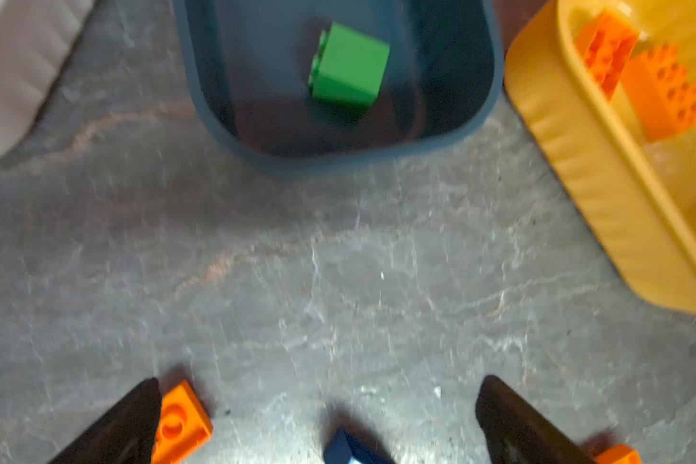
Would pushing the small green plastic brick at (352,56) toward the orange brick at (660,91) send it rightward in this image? yes
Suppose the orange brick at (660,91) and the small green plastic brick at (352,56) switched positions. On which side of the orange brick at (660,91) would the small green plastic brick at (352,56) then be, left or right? right
